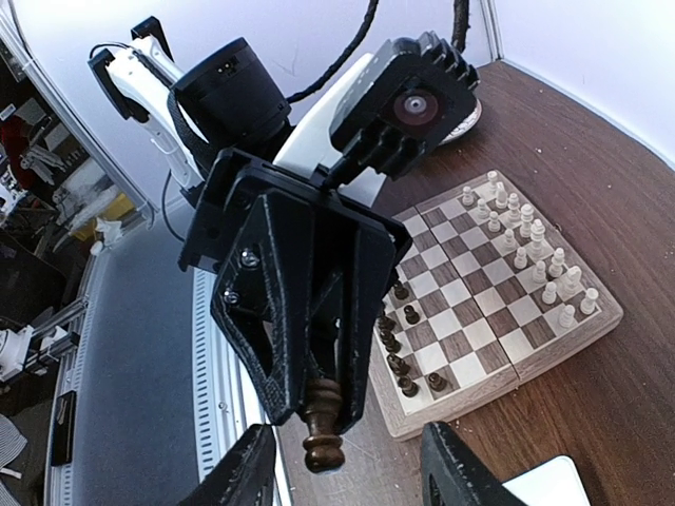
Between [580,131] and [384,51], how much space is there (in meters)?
0.60

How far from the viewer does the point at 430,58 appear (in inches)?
3.83

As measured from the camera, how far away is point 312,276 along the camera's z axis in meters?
0.15

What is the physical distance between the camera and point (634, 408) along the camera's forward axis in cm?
25.8

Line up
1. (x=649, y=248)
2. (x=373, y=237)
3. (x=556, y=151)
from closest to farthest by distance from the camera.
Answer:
(x=373, y=237) < (x=649, y=248) < (x=556, y=151)

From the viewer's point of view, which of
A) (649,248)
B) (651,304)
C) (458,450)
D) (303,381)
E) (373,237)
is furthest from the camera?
(649,248)

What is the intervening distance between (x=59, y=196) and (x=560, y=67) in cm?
145.2

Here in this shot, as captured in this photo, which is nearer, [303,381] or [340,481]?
[303,381]

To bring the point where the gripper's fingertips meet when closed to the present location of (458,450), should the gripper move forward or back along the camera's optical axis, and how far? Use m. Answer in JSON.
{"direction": "back", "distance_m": 0.019}

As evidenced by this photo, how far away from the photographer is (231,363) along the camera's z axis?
0.48m

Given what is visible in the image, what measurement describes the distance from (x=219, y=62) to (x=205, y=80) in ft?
0.04

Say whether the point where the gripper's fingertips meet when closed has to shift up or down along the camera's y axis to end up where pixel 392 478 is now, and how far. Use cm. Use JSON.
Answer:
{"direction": "down", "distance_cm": 18.2}

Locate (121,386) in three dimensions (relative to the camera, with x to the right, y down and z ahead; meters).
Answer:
(-0.398, 0.244, 0.528)

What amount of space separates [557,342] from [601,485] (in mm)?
161

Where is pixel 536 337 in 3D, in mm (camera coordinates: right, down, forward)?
(203, 92, 331)

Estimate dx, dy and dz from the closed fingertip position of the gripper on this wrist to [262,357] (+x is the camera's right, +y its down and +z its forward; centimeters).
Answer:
(-2.9, -1.8, 2.4)

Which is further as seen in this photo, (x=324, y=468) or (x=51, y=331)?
(x=51, y=331)

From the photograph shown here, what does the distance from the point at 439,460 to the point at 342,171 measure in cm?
11.3

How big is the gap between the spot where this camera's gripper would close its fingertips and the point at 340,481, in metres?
0.31

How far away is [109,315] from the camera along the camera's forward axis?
675mm

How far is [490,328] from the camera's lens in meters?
0.36

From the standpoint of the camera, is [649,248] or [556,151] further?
[556,151]

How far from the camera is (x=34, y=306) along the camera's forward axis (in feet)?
3.93

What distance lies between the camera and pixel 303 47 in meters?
0.71

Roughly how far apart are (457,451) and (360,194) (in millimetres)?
125

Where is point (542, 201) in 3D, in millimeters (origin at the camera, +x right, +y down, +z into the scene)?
(290, -71, 462)

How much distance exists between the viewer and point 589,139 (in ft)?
1.64
